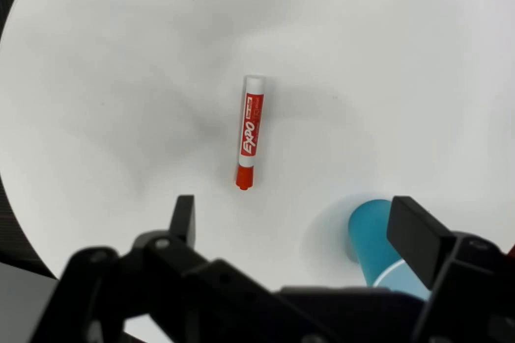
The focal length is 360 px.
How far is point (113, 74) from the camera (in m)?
0.343
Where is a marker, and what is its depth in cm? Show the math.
Pixel: (252, 132)
Edges: (245, 189), (255, 76)
Size in the image = √((255 − 245)² + (189 − 76)²) = 113 px
Real size ≈ 12.0 cm
Distance = focal length × real size ÷ size in the image = 360 × 12.0 ÷ 113 = 38.2 cm
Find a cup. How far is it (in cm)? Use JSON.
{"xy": [373, 235], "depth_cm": 36.6}
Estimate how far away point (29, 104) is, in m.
0.352
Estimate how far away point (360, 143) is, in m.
0.379
